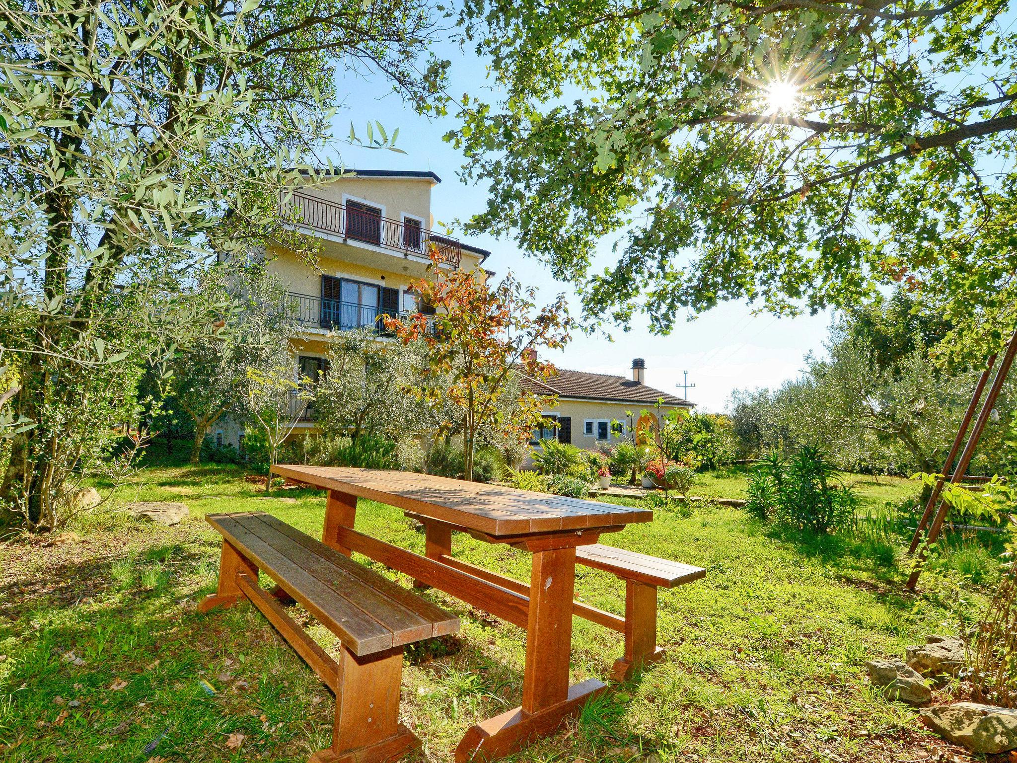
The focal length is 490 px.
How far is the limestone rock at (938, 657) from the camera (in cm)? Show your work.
Opposite edges: (905, 654), (965, 654)
Real size ≈ 36.6 cm
Size in the image = 965 - 905 = 60 px
Depth = focal length * real size / size in the image = 490 * 36.6 / 60 = 298.9 cm
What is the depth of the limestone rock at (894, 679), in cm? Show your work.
Opposite edges: (867, 661), (926, 703)
Real size ≈ 41.9 cm
Size in the image = sqrt((926 - 867)^2 + (703 - 661)^2) = 72 px
Depth = focal length * real size / size in the image = 490 * 41.9 / 72 = 285.2 cm
